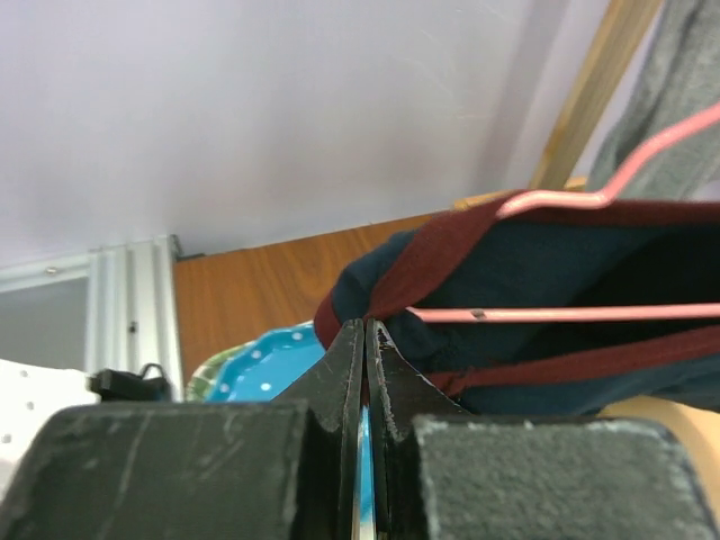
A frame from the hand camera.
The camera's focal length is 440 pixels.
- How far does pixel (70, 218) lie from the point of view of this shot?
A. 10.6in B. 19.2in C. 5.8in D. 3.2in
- B
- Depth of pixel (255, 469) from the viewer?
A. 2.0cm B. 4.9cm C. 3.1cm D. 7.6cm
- C
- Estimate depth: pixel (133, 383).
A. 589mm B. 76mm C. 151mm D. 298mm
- D
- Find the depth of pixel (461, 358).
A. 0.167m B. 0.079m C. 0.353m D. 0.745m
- A
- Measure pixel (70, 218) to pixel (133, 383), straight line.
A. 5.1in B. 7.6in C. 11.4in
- C
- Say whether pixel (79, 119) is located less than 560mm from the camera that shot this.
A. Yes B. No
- A
